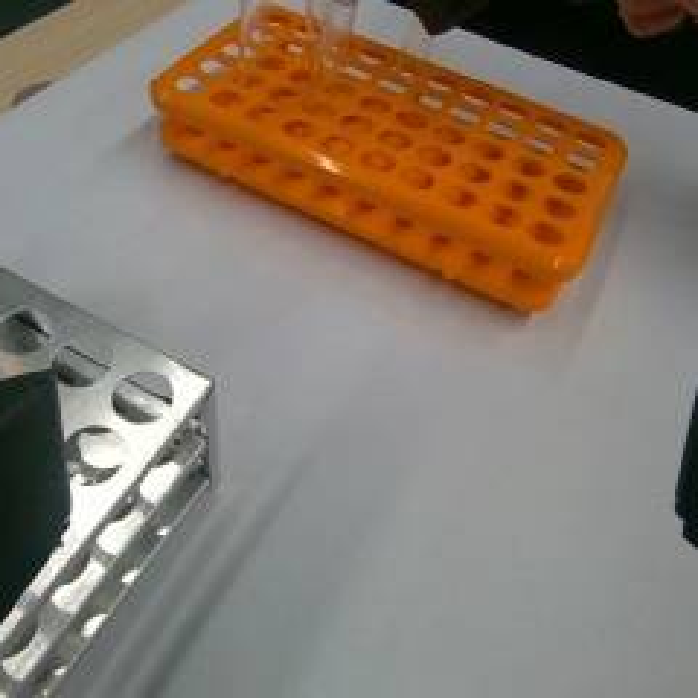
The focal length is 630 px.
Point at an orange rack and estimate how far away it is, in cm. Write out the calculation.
Pixel: (443, 167)
Edge pixels: (183, 57), (595, 234)
Size in pixels = √((595 − 183)² + (234 − 57)²) = 448 px
True size ≈ 24.0 cm
Distance from the camera = focal length × true size / size in pixels = 630 × 24.0 / 448 = 33.8 cm
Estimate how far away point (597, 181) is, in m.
0.32
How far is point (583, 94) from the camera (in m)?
0.46
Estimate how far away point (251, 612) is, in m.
0.23
